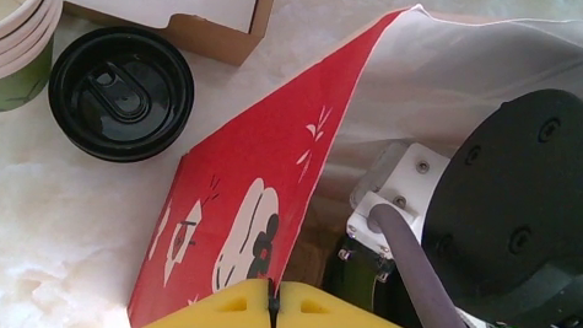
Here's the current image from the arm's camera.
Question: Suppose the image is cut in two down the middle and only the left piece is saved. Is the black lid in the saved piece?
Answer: yes

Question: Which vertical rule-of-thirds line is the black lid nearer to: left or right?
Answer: left

